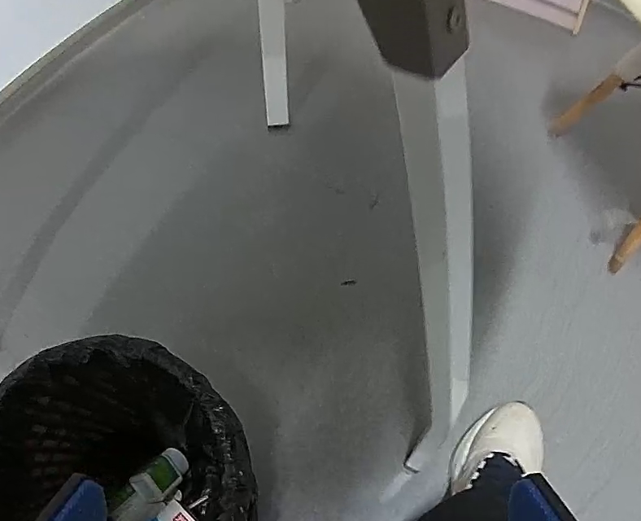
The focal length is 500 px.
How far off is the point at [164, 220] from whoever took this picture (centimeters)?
81.6 cm, roughly.
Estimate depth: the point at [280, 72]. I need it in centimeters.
The camera is 84.8 cm from the point at [280, 72].
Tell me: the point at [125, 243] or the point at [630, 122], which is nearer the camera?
The point at [125, 243] is closest.
